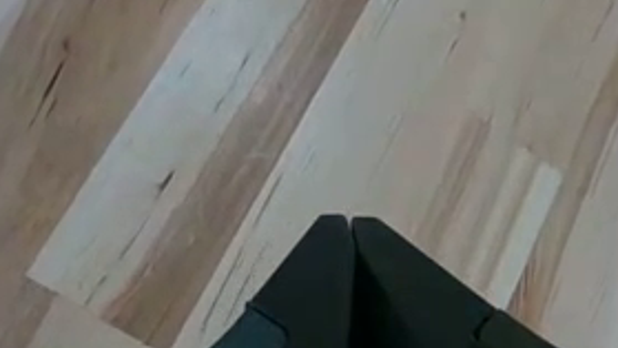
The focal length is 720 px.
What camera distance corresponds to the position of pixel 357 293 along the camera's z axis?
3.38 inches

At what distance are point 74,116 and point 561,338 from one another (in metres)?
0.17

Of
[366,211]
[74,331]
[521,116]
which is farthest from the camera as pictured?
[521,116]

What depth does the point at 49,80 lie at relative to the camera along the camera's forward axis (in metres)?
0.20

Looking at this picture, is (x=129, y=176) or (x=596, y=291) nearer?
(x=129, y=176)

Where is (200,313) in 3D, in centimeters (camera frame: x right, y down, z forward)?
(-3.1, 4.0, 20.9)

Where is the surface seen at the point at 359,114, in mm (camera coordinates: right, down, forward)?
(16, -19, 231)

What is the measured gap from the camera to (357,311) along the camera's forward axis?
0.285ft

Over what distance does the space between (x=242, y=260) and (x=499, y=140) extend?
0.319 ft

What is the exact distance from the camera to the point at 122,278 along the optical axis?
204 mm

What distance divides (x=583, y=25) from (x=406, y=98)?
0.258 feet

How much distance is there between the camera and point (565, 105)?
25.5 centimetres

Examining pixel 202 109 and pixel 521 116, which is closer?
pixel 202 109

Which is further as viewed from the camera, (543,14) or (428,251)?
(543,14)

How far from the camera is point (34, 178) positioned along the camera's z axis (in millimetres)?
200

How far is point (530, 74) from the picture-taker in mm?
252

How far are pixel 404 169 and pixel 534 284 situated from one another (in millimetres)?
59

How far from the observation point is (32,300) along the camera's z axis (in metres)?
0.20

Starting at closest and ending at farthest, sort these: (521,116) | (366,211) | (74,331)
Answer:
(74,331) < (366,211) < (521,116)

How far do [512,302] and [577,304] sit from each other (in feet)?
0.08

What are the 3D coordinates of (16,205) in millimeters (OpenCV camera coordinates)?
(-81, 8, 198)

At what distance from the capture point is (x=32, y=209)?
19.9 centimetres
